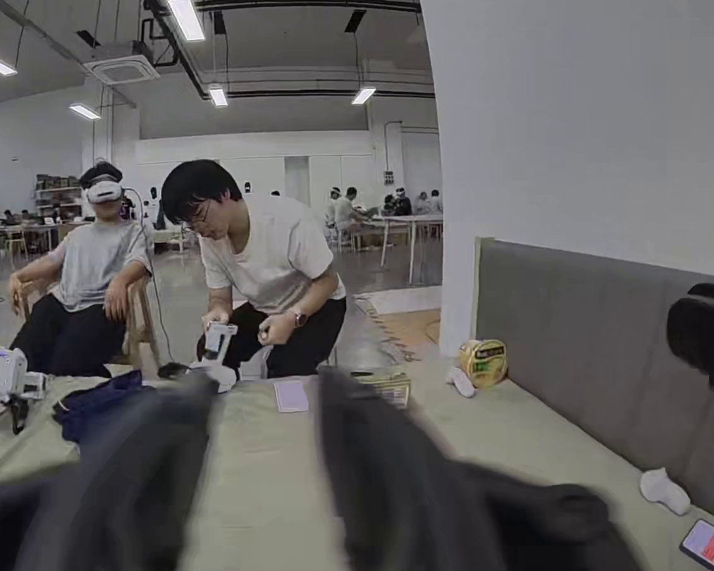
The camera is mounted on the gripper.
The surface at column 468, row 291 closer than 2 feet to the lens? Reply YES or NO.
NO
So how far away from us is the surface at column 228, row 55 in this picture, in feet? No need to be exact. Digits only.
24
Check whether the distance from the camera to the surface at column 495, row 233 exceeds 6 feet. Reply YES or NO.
NO
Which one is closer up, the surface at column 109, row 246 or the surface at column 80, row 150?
surface at column 109, row 246
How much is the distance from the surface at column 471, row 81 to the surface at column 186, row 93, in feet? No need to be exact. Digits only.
28
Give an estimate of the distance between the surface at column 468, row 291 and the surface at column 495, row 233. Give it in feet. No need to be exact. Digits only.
1
